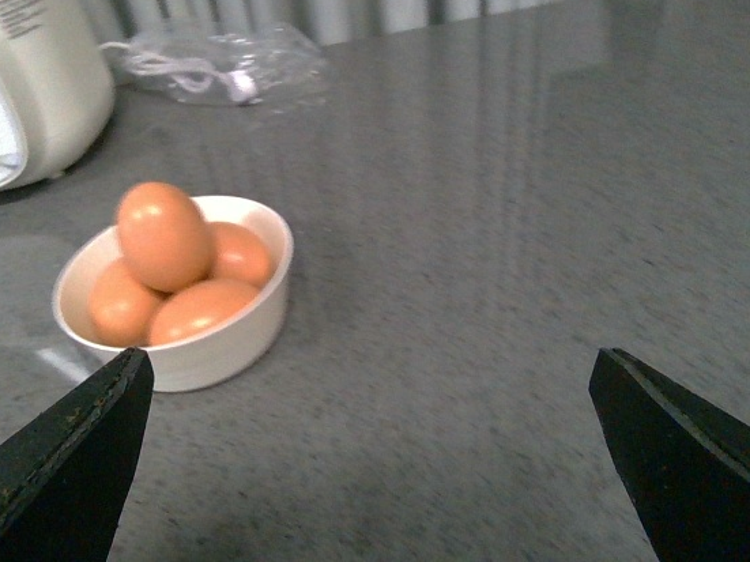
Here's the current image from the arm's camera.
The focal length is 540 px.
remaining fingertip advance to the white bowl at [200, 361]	99 millimetres.
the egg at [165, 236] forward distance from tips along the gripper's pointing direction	134 millimetres.
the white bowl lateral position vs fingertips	57 millimetres to the left.
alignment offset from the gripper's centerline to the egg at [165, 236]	75 millimetres to the left and 48 millimetres down.
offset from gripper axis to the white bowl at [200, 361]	57 millimetres to the left and 90 millimetres down.
